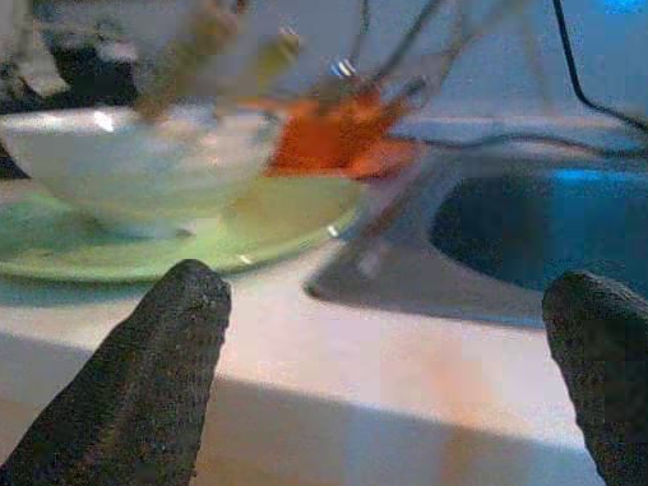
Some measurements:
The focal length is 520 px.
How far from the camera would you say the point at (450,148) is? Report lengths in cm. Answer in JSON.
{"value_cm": 62.3}

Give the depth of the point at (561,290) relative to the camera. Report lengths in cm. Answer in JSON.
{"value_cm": 9.4}

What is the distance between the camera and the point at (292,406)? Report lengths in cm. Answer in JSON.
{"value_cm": 16.3}

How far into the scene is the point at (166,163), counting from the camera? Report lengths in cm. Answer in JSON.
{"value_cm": 25.2}

